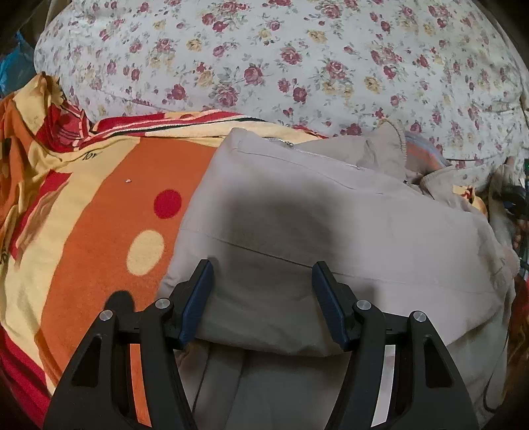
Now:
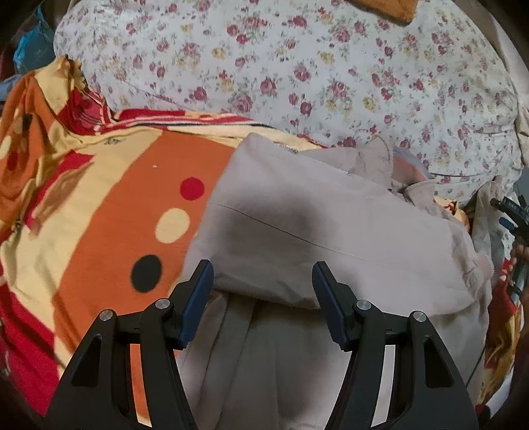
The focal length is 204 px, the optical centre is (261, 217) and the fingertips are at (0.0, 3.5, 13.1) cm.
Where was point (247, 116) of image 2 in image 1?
[233, 110]
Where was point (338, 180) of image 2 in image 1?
[344, 176]
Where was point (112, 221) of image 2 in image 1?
[83, 250]
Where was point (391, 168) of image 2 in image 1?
[405, 156]
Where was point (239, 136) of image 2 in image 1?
[223, 134]
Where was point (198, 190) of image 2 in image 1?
[174, 205]
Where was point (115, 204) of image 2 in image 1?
[86, 230]
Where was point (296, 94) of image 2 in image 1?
[287, 79]
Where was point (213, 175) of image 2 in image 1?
[192, 184]
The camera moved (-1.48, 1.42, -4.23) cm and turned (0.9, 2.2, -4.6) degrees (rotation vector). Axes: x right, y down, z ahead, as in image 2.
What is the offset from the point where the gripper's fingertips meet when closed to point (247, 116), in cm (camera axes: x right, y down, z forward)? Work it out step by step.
Same point in image 1: (233, 110)
Lens distortion: too large to triangulate
Estimated depth ≈ 29.4 cm
Right of the camera ≈ -2.2 cm
Down from the camera ≈ -15.9 cm
Offset = (right, down, depth) - fingertips = (-2.2, -15.9, 29.4) - (0.0, 3.5, 13.1) = (-2.2, -19.4, 16.3) cm
If I closed now, would that point be between the fingertips? no
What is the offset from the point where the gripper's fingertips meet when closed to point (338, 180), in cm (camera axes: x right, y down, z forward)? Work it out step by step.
Same point in image 1: (344, 176)
Lens distortion: small
Corrected for the turn = (344, 176) rotated by (-0.9, -2.2, 4.6) degrees = (338, 186)
Parallax in y = 186 - 180 = 6 px, too small to triangulate
Estimated depth ≈ 21.6 cm
Right of the camera ≈ 8.6 cm
Down from the camera ≈ -4.1 cm
Offset = (right, down, depth) - fingertips = (8.6, -4.1, 21.6) - (0.0, 3.5, 13.1) = (8.6, -7.6, 8.5) cm
If I closed now, would that point be between the fingertips? no
